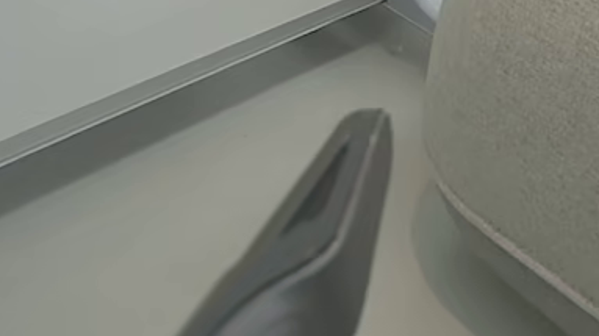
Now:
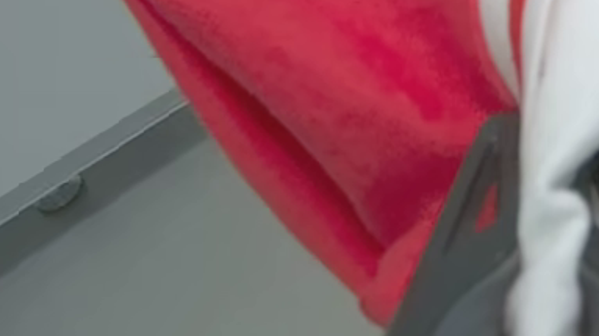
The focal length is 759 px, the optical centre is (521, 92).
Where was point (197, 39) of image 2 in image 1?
moved
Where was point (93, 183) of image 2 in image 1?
out of view
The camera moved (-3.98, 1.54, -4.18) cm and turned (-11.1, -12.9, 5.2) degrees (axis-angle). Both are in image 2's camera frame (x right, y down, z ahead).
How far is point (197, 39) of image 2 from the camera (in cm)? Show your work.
Same point in image 1: it moved, so can't triangulate
Estimated depth ≈ 11.2 cm
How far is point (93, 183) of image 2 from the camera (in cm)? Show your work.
Same point in image 1: out of view, so can't triangulate
Estimated depth ≈ 59.6 cm
